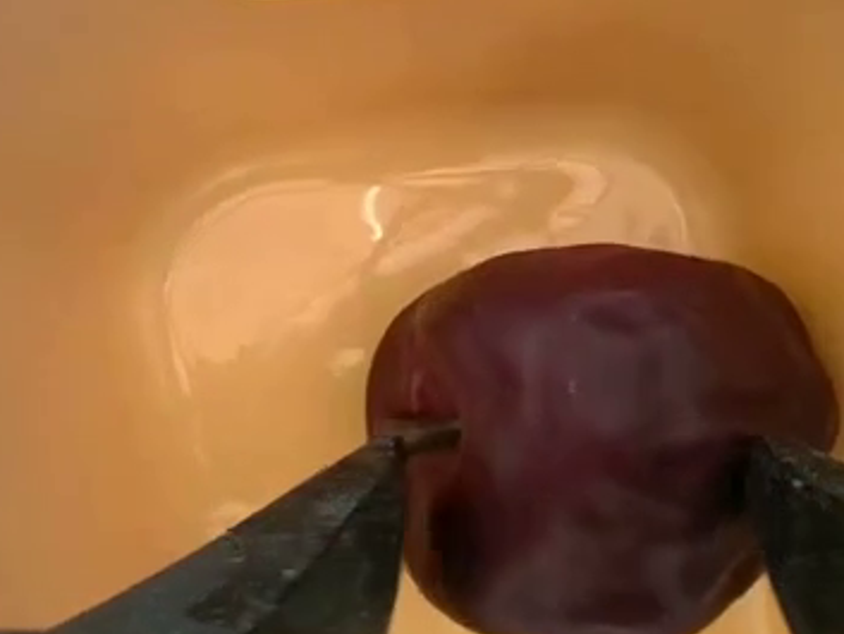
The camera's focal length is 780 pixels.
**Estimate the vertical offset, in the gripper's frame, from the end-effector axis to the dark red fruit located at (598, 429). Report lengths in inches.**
Up by 0.3 in.

